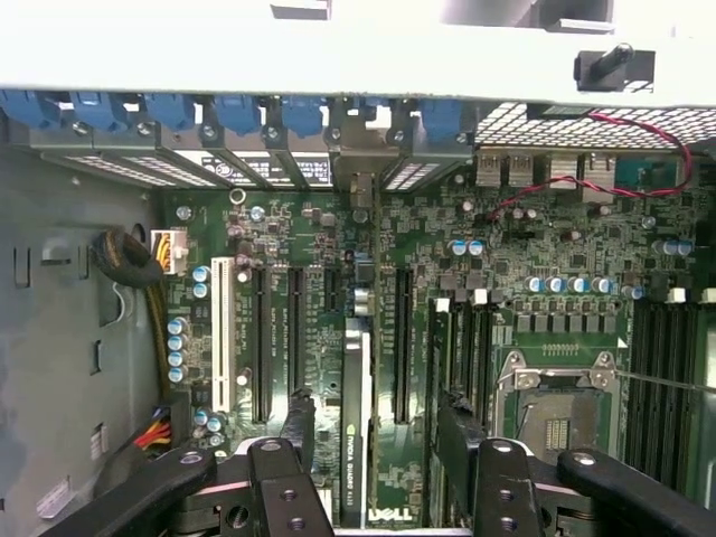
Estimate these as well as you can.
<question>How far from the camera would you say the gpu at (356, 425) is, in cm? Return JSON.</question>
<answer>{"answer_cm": 17.8}</answer>
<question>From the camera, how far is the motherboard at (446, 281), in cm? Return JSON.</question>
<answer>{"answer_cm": 25.3}</answer>
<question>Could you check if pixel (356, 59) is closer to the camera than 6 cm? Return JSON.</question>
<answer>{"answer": false}</answer>
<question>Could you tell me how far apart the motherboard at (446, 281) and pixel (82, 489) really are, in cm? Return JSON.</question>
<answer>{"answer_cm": 20.1}</answer>
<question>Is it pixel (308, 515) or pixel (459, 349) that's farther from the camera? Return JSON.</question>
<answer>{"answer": "pixel (459, 349)"}</answer>
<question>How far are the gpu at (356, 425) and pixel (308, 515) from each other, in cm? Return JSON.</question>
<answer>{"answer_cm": 10.4}</answer>
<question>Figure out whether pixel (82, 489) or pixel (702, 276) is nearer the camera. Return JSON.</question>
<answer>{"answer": "pixel (82, 489)"}</answer>
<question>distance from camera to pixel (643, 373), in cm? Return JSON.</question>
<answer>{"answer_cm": 26.1}</answer>
